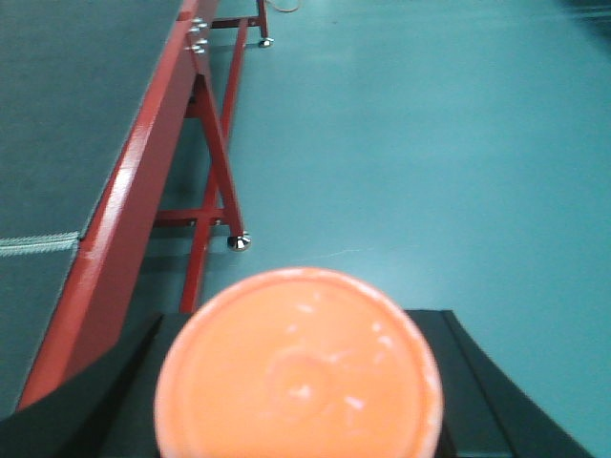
<question>Need to know the nearer one: pixel (50, 266) or pixel (560, 39). Reply in plain English.</question>
<answer>Pixel (50, 266) is in front.</answer>
<question>Estimate the distance between the camera and pixel (276, 74). Answer in metres. Reply in plain English.</question>
<answer>The camera is 2.11 metres from pixel (276, 74).</answer>
<question>Please determine whether pixel (519, 35) is closer to the camera than pixel (78, 176).</question>
<answer>no</answer>
<question>How far does the camera sit from pixel (412, 384) in metres? Reply in plain English.</question>
<answer>I'd say 0.09 metres.</answer>
<question>What's the distance from my viewpoint to pixel (328, 107) in metres? Reply in plain English.</question>
<answer>Its depth is about 1.93 metres.</answer>
<question>Determine the distance from pixel (560, 39) to pixel (78, 176). Answer in metres. Reply in plain English.</question>
<answer>~2.22 metres</answer>
